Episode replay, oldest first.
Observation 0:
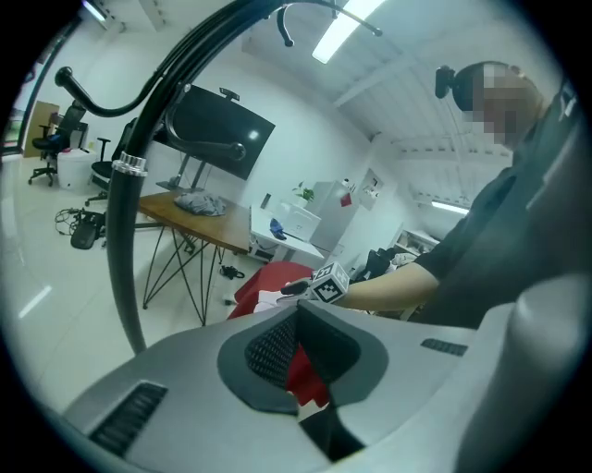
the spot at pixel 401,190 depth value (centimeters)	259
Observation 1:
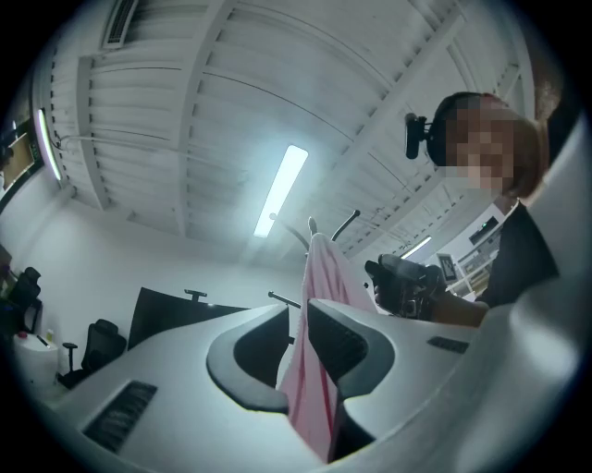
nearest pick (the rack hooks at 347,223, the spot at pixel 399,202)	rack hooks at 347,223
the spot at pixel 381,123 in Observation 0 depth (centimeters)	172
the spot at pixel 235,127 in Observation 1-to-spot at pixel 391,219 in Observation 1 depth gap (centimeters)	113
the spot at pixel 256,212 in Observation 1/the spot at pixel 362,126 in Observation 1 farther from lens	spot at pixel 256,212 in Observation 1
